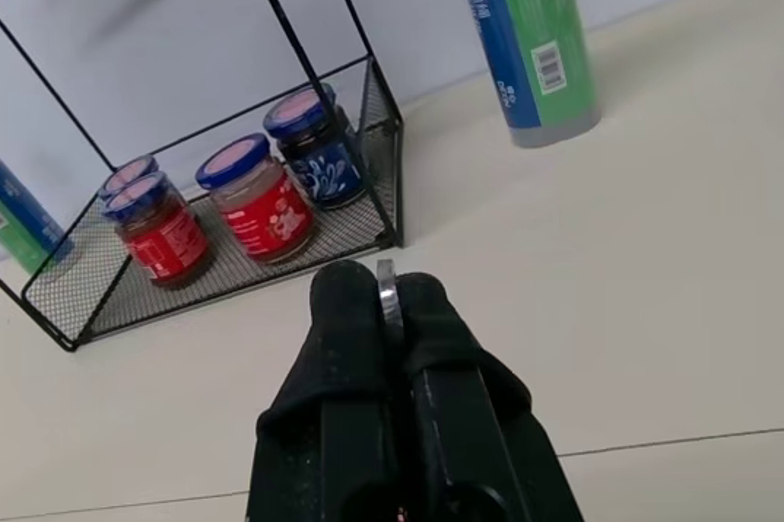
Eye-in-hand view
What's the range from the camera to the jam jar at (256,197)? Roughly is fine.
397 millimetres.
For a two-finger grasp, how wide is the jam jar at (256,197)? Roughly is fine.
54 millimetres.
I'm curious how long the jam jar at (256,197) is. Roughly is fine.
91 millimetres.
